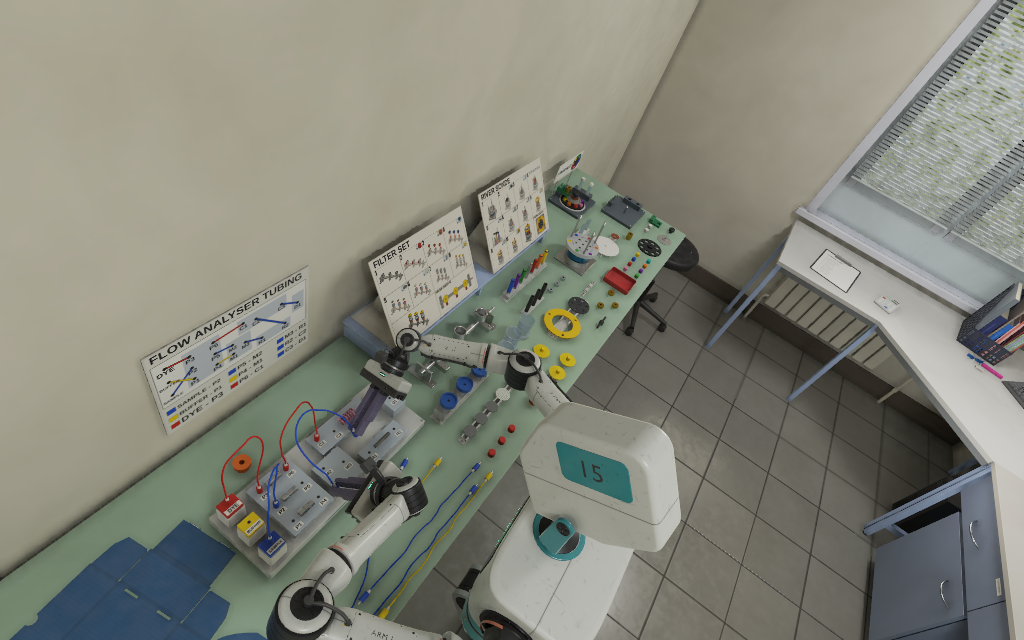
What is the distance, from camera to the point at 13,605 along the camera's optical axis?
1.05m

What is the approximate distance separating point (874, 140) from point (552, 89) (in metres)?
1.98

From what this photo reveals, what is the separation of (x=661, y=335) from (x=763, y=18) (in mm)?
1819

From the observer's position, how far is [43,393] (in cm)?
91.3

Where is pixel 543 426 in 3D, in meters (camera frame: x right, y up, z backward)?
(0.048, -0.162, -0.810)

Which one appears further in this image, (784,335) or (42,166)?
(784,335)

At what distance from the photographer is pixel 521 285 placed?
6.737ft

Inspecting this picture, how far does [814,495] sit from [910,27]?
2371 mm

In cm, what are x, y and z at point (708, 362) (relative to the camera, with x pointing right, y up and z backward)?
(122.1, -26.4, -331.6)

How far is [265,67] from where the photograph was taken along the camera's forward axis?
0.90m

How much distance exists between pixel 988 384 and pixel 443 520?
2845 mm

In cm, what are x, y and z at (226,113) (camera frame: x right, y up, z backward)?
(-47.6, 34.4, -88.9)

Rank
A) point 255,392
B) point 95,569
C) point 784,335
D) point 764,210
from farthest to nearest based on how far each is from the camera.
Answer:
point 784,335, point 764,210, point 255,392, point 95,569

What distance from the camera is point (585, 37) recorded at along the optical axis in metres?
1.94

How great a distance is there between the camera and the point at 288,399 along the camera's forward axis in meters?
1.50

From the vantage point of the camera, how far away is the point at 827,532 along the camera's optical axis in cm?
272.1

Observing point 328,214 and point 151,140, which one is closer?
point 151,140

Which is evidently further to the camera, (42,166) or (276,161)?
(276,161)

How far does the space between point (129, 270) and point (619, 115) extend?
8.609ft

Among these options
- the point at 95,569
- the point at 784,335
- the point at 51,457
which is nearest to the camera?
the point at 51,457

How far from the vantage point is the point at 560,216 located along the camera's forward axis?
2.47 meters

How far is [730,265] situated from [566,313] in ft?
6.85

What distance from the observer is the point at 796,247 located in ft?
9.89
